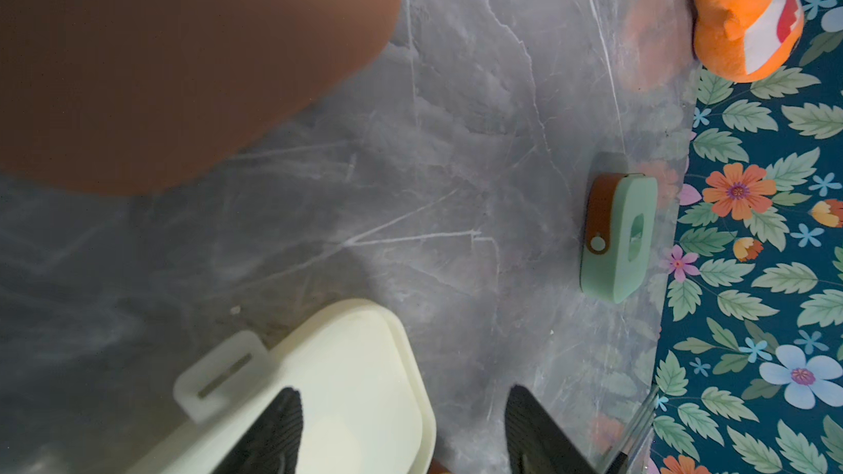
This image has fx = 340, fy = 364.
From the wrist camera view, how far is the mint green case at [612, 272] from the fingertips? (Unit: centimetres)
26.2

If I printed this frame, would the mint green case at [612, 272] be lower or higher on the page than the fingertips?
higher

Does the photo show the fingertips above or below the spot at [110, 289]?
below

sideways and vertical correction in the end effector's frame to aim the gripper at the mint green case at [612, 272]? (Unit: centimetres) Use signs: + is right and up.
[17.3, -8.9]

